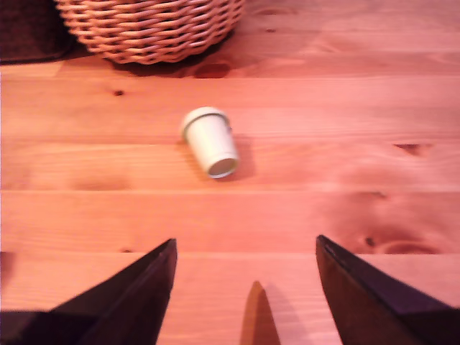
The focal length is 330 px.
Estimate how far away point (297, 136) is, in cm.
25.7
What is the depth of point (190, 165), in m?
0.24
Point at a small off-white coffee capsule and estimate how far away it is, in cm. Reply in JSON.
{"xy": [210, 141], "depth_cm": 21.6}
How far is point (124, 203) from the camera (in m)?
0.22
